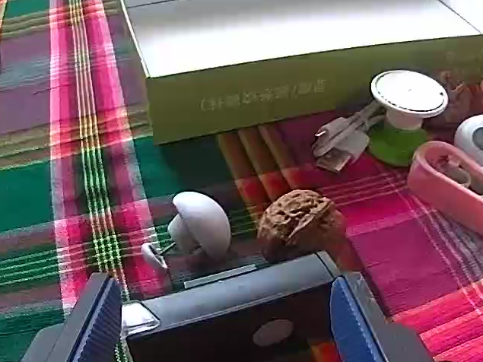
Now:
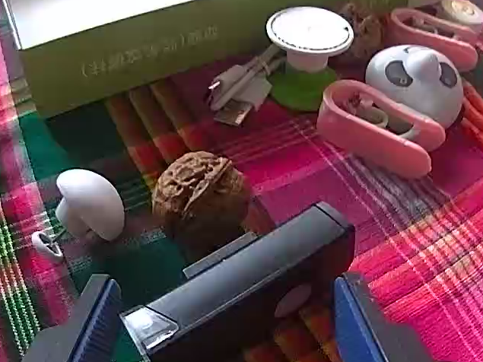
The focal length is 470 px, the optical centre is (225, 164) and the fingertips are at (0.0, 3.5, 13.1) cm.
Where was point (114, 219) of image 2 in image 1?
[221, 240]
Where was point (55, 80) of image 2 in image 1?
[175, 110]
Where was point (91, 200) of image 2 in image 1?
[203, 221]
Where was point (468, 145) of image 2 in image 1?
out of view
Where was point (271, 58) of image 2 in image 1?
[372, 114]
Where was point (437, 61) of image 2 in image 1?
out of view
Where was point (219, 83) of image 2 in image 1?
[325, 131]
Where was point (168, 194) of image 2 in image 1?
[276, 222]
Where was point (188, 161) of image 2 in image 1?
[296, 196]
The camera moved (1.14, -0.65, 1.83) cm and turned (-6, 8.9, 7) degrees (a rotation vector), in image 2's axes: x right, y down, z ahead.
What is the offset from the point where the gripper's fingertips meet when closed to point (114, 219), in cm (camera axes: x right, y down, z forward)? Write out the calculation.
In image 1: (221, 240)
Lens distortion: too large to triangulate
Depth by eye ≈ 15.1 cm
Right of the camera = (x - centre x) · depth / focal length = (114 - 225) · 15.1 / 470 = -3.6 cm
Down from the camera = (y - centre y) · depth / focal length = (219 - 164) · 15.1 / 470 = 1.8 cm
From the fingertips = (right, down, depth) - fingertips = (-3.6, 1.8, 15.1) - (0.0, 3.5, 13.1) = (-3.6, -1.7, 2.0) cm
Would closing now pinch that exact spot? no
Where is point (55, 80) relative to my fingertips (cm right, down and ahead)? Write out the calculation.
In image 1: (175, 110)
Lens distortion: too large to triangulate
Depth by eye ≈ 18.0 cm
Right of the camera ≈ -6.9 cm
Down from the camera ≈ -3.4 cm
From the fingertips = (right, down, depth) - fingertips = (-6.9, -3.4, 18.0) - (0.0, 3.5, 13.1) = (-6.9, -6.9, 4.9) cm
Would closing now pinch that exact spot? no
